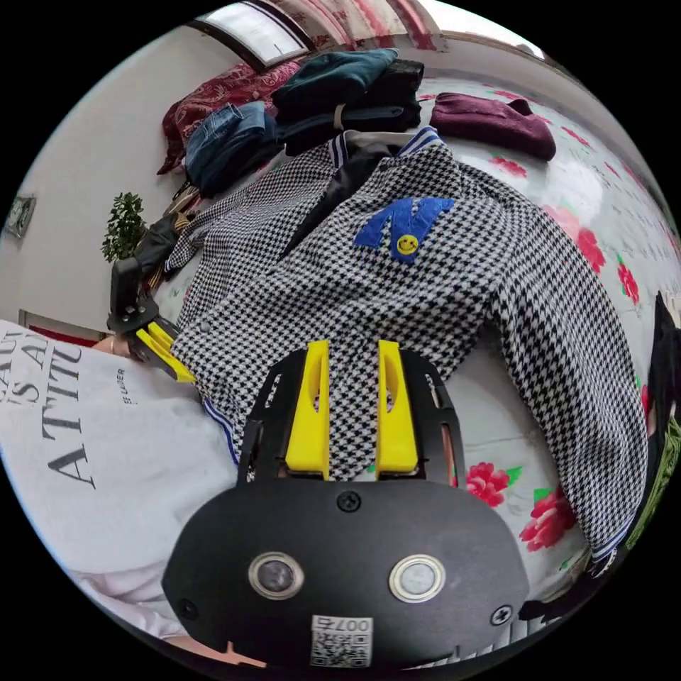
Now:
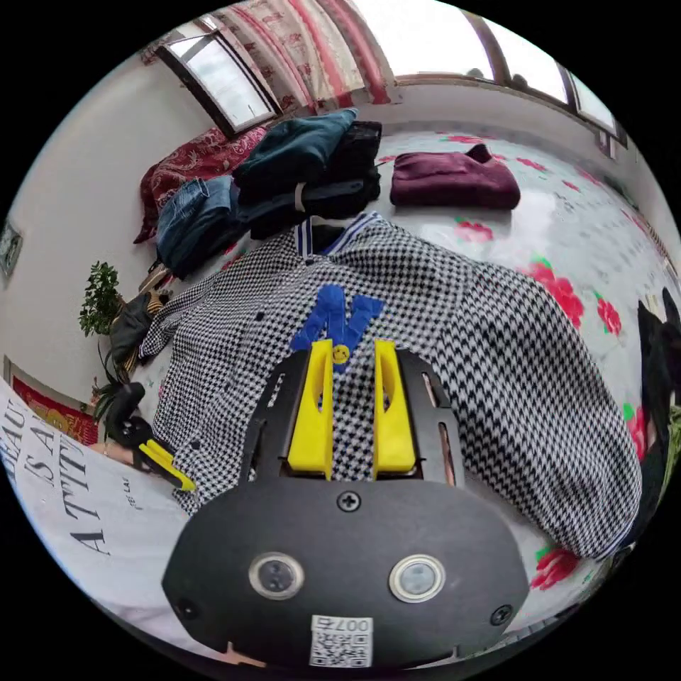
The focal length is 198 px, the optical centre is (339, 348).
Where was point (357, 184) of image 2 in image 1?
[398, 109]
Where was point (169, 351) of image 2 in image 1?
[197, 258]
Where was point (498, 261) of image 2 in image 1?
[529, 197]
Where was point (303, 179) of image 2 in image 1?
[343, 101]
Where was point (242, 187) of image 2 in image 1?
[279, 107]
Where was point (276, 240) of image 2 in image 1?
[313, 152]
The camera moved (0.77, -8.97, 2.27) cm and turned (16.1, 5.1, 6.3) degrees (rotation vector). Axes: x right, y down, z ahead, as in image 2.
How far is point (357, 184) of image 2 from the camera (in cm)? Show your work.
Same point in image 1: (398, 109)
Lens distortion: too large to triangulate
Estimated depth ≈ 36.2 cm
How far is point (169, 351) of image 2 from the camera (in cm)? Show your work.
Same point in image 1: (197, 258)
Lens distortion: too large to triangulate
Estimated depth ≈ 50.1 cm
